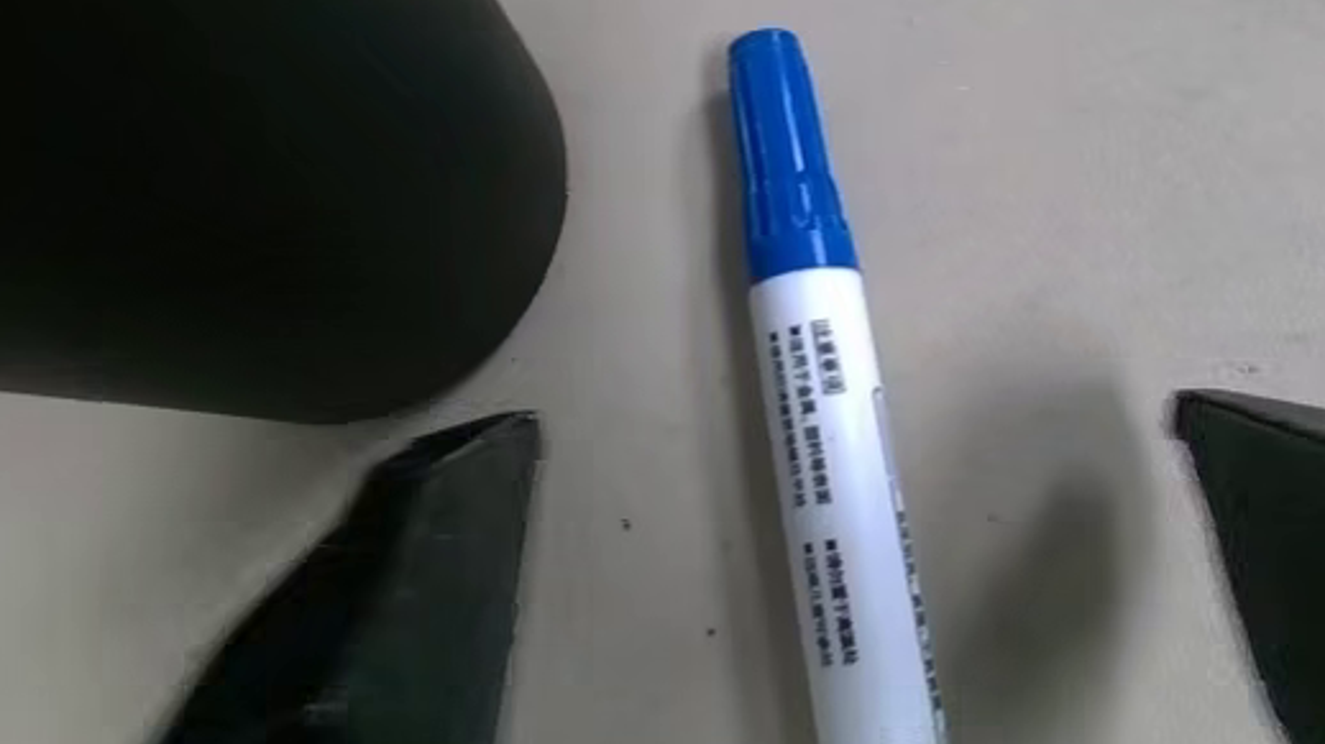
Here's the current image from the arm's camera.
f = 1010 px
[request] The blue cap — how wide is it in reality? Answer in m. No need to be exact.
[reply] 0.01 m.
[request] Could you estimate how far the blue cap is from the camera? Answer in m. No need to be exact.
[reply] 0.12 m.
